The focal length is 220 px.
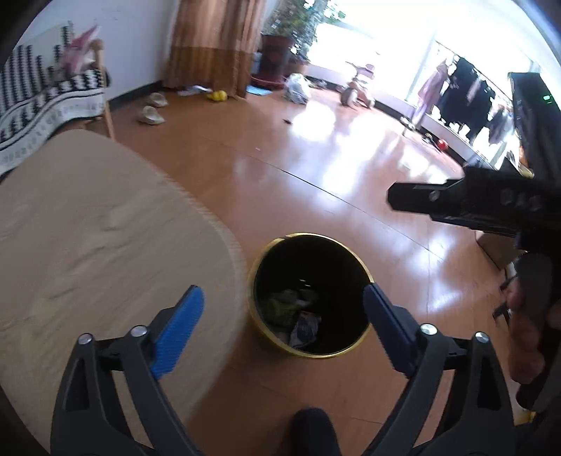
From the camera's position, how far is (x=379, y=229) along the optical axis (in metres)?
0.888

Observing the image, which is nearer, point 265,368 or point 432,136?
point 265,368

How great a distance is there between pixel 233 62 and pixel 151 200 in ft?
5.495

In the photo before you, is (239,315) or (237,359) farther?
(237,359)

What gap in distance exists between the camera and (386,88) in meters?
2.246

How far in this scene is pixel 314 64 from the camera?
2246 mm

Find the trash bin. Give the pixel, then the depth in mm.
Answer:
(352,343), 316 mm

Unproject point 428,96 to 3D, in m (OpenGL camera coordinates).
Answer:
(1.493, 1.327, -1.497)

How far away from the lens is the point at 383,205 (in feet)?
3.325

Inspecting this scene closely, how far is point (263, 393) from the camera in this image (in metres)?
0.420

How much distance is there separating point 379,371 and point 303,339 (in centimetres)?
28.6

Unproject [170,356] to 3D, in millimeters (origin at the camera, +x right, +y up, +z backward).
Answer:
(-44, -52, -67)

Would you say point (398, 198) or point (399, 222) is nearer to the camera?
point (398, 198)

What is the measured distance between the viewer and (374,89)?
230.4 centimetres

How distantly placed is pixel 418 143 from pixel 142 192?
266.2 cm

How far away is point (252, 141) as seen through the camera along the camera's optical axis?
1.111 meters

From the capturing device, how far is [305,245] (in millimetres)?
458

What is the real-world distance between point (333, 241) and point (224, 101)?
152.8 centimetres
